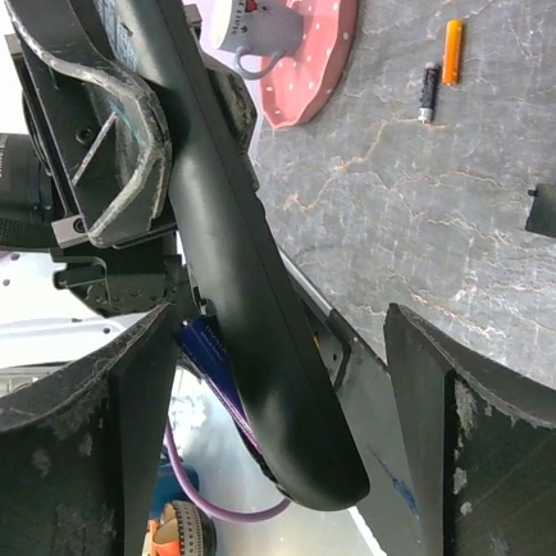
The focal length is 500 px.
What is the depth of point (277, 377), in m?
0.119
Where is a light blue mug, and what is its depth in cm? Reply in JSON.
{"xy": [253, 23], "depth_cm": 51.6}
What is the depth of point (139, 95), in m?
0.115
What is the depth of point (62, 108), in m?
0.181
